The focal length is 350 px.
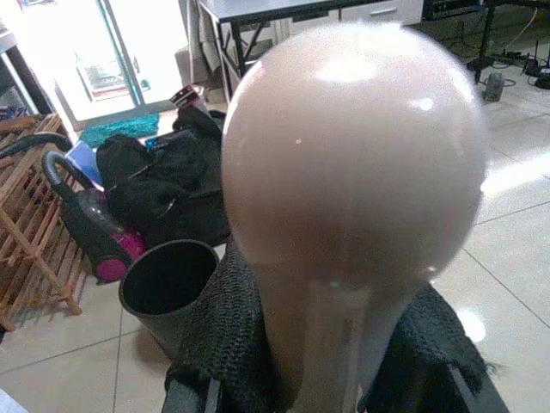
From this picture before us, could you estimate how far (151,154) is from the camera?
1.212m

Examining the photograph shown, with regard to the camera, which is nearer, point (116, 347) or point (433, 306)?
point (433, 306)

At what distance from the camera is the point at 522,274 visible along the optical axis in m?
1.020

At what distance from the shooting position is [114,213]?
1.128 meters

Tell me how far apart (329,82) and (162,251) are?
97.2cm

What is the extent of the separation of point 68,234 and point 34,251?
0.254 meters

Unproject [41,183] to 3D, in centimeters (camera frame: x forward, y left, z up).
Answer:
(116.8, 79.8, 6.8)

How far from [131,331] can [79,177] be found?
20.42 inches

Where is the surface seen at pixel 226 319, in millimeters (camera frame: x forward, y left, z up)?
(58, 9, -19)

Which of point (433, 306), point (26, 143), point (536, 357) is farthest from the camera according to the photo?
point (26, 143)

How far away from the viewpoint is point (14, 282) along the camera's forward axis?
3.707 ft

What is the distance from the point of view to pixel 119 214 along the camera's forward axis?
3.688 ft

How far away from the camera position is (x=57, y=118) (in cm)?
126.2

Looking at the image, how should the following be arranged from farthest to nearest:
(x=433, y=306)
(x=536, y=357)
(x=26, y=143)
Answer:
1. (x=26, y=143)
2. (x=536, y=357)
3. (x=433, y=306)

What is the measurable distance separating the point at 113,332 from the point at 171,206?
1.346 ft

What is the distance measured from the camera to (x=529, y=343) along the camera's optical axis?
0.873 meters

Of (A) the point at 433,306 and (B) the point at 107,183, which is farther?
(B) the point at 107,183

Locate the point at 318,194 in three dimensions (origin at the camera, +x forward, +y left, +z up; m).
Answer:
(0.048, -0.005, 0.001)

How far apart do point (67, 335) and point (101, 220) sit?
358 millimetres

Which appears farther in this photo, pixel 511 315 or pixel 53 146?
pixel 53 146

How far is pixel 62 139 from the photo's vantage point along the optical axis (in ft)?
3.841

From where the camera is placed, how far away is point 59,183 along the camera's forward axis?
3.502ft

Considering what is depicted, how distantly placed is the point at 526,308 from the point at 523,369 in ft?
0.590
